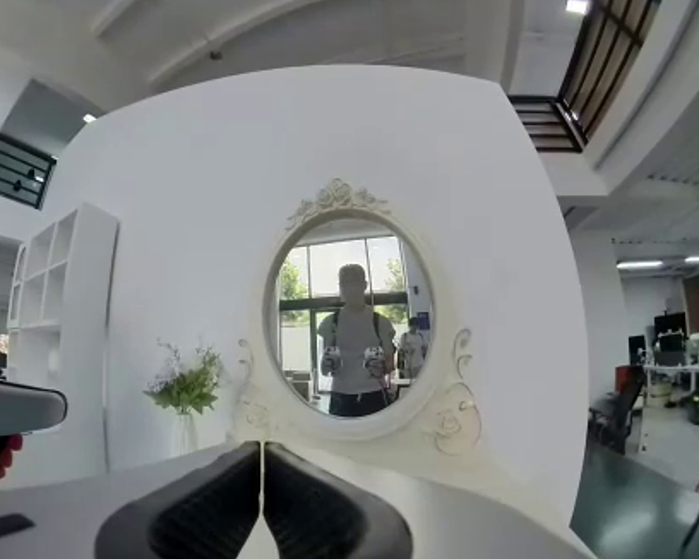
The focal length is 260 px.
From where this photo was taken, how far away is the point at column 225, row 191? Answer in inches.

29.6 in

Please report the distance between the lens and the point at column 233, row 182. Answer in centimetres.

75.8 cm

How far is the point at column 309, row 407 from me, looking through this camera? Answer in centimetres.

54.2 cm

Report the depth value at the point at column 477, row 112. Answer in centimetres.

76.6 cm

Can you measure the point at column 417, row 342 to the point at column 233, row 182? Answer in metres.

0.706 m

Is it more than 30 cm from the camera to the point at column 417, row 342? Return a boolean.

True

